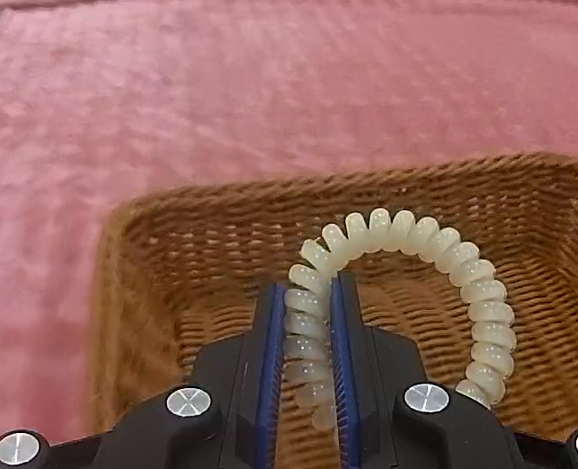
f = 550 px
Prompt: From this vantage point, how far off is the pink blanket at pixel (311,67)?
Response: 22.4 inches.

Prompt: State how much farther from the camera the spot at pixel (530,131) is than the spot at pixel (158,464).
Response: 15.7 inches.

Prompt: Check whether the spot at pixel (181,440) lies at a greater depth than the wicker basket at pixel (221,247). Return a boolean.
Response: False

